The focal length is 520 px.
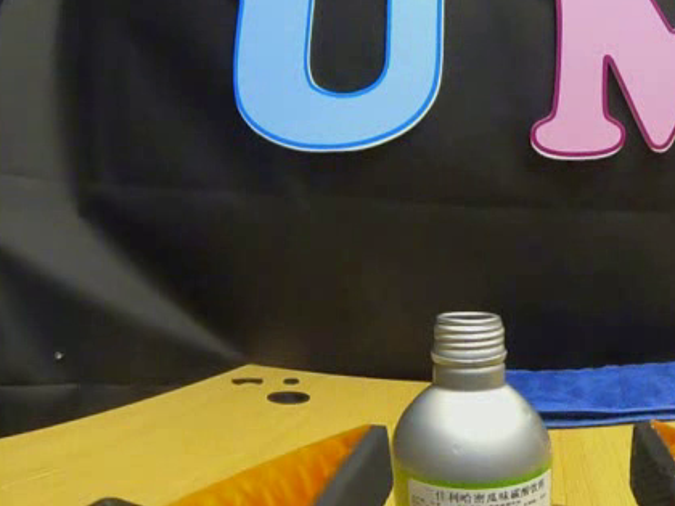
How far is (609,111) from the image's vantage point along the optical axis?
17.41 inches

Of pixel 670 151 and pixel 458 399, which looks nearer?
pixel 458 399

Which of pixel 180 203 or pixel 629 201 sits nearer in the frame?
pixel 629 201

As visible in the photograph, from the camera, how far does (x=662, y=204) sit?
0.449 metres

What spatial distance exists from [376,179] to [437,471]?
0.414m

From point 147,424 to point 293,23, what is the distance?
1.617 feet

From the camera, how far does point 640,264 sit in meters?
0.472

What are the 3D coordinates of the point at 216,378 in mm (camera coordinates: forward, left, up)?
(623, 161, -176)

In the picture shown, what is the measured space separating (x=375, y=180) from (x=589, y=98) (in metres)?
0.241

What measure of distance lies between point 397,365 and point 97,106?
53.7 cm

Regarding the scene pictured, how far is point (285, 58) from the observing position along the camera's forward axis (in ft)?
1.740

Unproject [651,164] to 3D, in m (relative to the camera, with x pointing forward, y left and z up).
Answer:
(0.442, -0.315, 0.100)

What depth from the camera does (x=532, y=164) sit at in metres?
0.479

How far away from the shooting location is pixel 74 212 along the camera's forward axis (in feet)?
2.161

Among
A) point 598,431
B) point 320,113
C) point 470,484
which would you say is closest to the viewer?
point 470,484

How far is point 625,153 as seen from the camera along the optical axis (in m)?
0.447

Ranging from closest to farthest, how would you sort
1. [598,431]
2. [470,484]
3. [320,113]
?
1. [470,484]
2. [598,431]
3. [320,113]

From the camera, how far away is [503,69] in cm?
46.7

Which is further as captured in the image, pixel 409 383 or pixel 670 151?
pixel 409 383

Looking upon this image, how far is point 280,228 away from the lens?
0.572 metres

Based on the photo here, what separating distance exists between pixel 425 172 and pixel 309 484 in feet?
1.415

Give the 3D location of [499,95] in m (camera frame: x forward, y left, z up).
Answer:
(0.474, -0.156, 0.180)

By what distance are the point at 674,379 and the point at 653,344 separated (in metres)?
0.065
